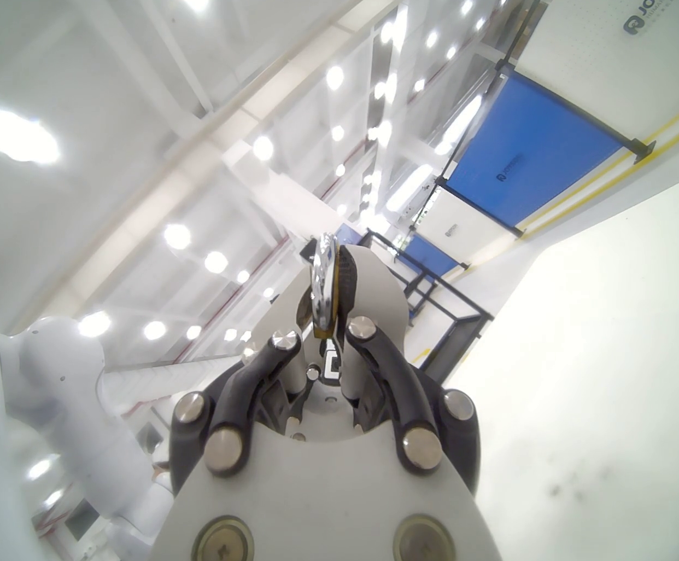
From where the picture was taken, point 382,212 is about 6.09 meters away.
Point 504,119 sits 2.07 meters from the camera.
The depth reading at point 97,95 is 1.78 meters.
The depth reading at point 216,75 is 2.42 meters.
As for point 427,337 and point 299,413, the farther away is point 427,337.
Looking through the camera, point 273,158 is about 3.91 meters away.
